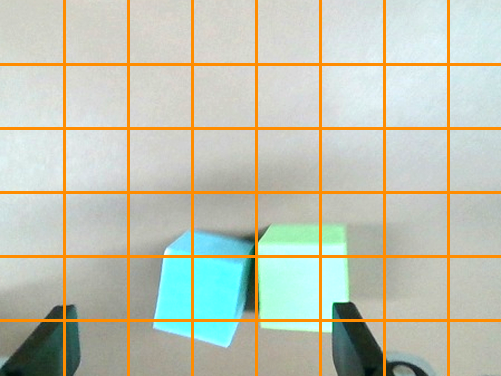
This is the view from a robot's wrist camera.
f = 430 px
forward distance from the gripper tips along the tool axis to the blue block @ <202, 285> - 14.3 centimeters
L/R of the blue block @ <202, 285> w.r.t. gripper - Left
